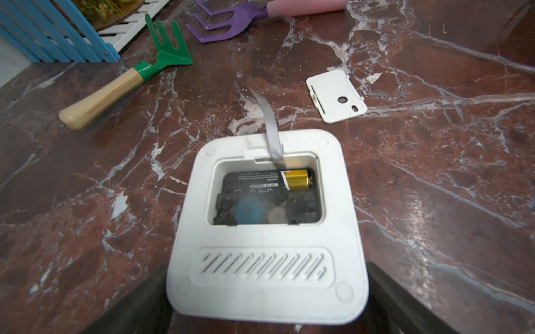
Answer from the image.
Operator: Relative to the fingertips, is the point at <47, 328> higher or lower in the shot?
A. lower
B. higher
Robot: A
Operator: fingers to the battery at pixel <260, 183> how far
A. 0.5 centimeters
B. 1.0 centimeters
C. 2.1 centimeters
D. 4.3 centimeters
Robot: D
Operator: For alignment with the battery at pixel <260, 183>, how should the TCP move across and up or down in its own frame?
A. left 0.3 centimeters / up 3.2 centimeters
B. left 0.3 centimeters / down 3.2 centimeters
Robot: A
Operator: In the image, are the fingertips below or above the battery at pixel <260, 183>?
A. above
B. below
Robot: B
